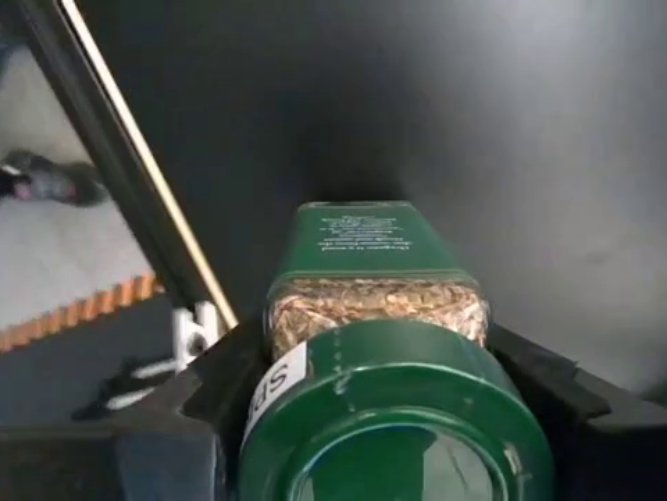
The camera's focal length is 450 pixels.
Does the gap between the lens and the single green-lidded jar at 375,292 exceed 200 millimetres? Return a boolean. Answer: false
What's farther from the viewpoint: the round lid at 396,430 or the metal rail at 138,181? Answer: the metal rail
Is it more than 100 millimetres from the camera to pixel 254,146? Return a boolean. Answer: true
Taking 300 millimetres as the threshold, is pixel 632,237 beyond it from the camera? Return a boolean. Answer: false
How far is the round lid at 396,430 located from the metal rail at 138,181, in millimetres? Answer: 154 millimetres
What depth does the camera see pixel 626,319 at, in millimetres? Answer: 182 millimetres
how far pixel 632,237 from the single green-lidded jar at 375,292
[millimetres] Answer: 135 millimetres
